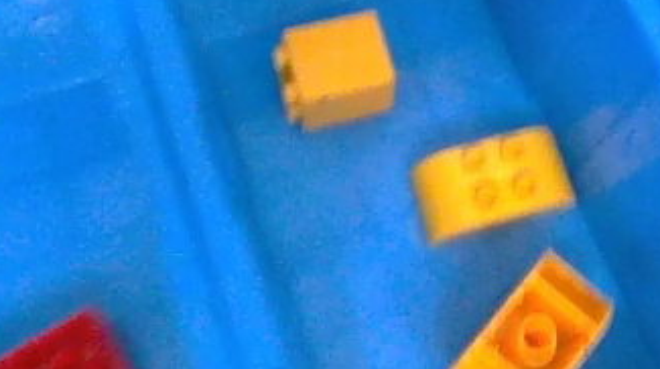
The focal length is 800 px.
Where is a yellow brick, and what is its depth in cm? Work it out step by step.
Position in the image: (488, 183)
Edges: (418, 202), (561, 162)
Size in pixels = sqrt((561 - 418)^2 + (202 - 162)^2) = 148 px
Actual size ≈ 6.0 cm
Depth = focal length * actual size / size in pixels = 800 * 6.0 / 148 = 32.4 cm
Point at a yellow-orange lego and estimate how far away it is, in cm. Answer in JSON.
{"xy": [547, 327], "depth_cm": 27.9}
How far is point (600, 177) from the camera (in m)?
0.31
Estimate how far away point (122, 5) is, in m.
0.23
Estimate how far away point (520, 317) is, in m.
0.29
